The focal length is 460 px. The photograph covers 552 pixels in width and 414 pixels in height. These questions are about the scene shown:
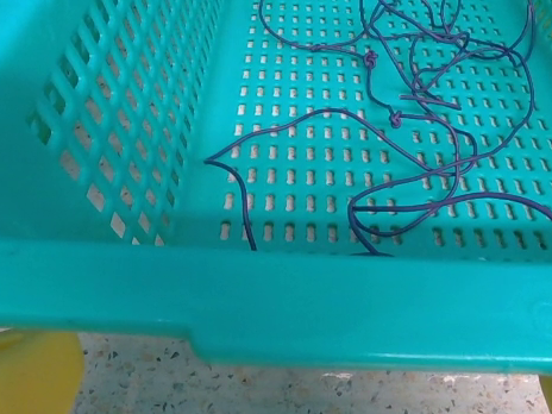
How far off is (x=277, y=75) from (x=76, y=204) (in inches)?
6.41

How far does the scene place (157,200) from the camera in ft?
0.582

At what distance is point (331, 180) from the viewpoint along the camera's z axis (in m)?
0.213

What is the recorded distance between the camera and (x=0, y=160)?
9.7 cm

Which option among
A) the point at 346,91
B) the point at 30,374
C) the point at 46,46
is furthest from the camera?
the point at 346,91

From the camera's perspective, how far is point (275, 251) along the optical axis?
18.8 centimetres

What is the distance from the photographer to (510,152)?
0.725ft

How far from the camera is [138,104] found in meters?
0.165

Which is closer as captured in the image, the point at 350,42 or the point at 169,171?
the point at 169,171

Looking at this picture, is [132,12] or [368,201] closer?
[132,12]

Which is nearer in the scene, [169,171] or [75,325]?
[75,325]

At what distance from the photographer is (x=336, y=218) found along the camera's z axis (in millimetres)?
198

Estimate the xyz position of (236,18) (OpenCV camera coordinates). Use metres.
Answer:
(-0.025, -0.118, 0.285)

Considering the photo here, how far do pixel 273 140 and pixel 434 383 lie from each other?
0.417 ft

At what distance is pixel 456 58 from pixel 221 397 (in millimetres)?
223

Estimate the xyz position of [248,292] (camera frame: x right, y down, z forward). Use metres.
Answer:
(-0.004, 0.012, 0.065)

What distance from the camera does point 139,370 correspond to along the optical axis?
0.163 m

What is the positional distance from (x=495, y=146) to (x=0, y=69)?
0.209 metres

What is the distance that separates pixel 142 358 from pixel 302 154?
112 millimetres

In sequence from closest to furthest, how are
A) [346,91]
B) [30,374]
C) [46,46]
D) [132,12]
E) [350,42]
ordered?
[30,374]
[46,46]
[132,12]
[346,91]
[350,42]

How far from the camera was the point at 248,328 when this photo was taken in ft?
0.207

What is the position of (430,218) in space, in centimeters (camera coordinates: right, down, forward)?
(6.7, 0.5, 19.8)

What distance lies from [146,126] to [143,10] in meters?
0.045
